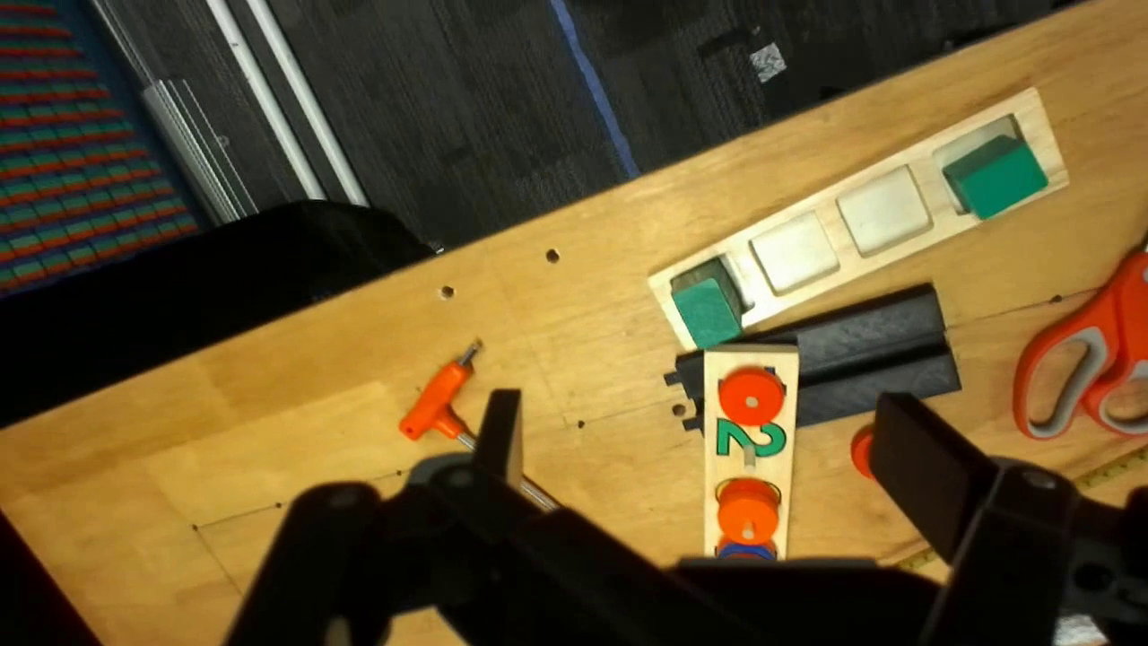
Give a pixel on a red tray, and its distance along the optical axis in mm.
This image doesn't seem to have a red tray in it.

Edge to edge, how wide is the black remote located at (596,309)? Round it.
I can't see the black remote here.

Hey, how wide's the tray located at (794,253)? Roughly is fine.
53 mm

